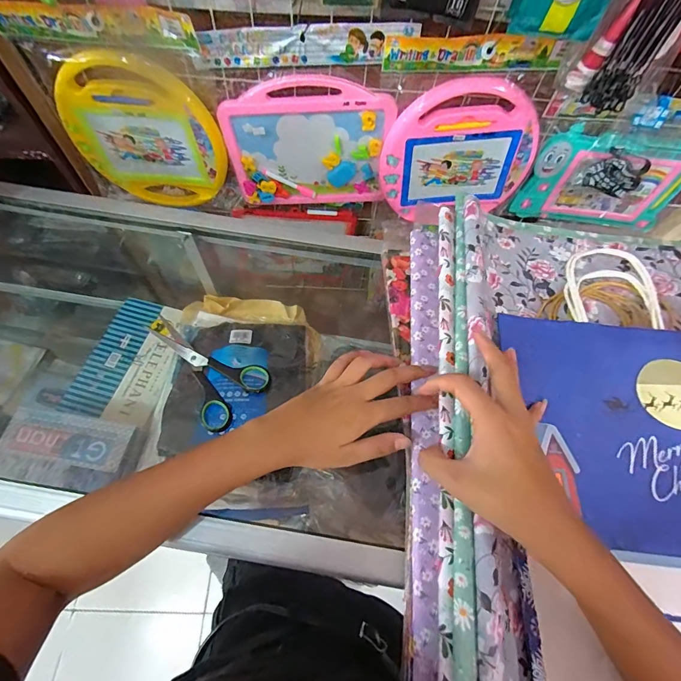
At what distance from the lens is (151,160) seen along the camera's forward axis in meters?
0.686

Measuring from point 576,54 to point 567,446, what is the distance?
0.557 metres

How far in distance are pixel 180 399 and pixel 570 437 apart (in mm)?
478

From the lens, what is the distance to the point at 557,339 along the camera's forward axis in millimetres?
380

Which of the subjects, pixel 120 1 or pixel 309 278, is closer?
pixel 120 1

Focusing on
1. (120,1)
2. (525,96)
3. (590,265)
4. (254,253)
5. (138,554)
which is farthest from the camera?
(254,253)

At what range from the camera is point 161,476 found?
294 millimetres

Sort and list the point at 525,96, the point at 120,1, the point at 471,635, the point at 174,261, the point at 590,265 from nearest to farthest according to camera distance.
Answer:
the point at 471,635
the point at 590,265
the point at 120,1
the point at 525,96
the point at 174,261

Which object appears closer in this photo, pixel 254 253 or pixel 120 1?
pixel 120 1

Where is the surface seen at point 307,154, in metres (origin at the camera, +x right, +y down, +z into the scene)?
(-0.063, -0.353, 0.697)

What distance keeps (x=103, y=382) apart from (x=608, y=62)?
2.884ft

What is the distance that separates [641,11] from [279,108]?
1.637 ft

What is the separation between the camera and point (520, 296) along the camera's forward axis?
16.37 inches

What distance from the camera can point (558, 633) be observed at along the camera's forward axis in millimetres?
262

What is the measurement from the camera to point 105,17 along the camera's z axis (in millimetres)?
520

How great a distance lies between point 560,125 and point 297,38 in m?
0.465

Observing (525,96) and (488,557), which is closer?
(488,557)

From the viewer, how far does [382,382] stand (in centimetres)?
33.7

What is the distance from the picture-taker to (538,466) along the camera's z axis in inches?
10.15

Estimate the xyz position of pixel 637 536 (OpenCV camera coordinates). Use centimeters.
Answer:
(24.3, 16.1, 30.1)

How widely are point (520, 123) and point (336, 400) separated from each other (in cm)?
59.3

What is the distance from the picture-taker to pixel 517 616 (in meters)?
0.273

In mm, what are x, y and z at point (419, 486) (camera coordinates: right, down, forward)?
(69, 127, 321)
